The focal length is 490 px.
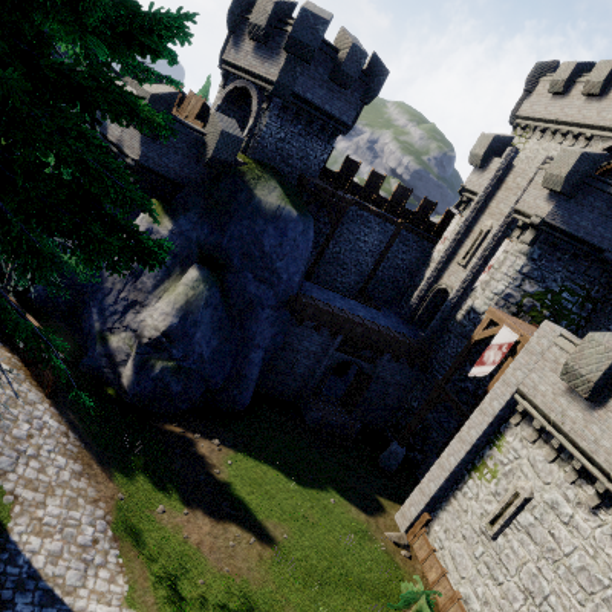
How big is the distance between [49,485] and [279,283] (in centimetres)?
1345

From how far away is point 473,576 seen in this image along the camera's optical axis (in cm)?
1844

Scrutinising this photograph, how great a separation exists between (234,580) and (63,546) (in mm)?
5465

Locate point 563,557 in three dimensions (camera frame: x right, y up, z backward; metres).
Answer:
(8.05, -7.98, -15.99)

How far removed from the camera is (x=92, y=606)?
1225 cm

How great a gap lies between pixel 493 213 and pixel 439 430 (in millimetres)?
12302

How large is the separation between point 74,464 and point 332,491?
11350mm

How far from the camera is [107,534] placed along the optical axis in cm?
1412

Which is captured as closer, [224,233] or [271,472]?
[271,472]

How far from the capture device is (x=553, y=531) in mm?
16579

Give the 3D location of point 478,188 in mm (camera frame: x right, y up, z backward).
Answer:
(9700, 6671, -29418)

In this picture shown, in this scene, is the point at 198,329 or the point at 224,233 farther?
the point at 224,233

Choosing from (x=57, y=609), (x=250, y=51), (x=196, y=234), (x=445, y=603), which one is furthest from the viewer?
(x=250, y=51)

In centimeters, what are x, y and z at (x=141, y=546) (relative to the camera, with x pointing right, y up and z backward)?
(-515, -750, -1454)

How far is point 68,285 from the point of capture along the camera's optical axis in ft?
74.9

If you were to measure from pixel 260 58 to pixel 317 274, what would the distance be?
13086 mm

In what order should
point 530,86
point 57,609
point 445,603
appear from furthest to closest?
1. point 530,86
2. point 445,603
3. point 57,609

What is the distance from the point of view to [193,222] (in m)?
22.1

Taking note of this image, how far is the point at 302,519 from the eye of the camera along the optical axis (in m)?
19.1

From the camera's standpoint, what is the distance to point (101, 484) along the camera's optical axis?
15429 millimetres

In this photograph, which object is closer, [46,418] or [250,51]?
[46,418]

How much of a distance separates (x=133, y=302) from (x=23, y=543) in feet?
36.0

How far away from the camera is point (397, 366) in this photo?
27741 mm
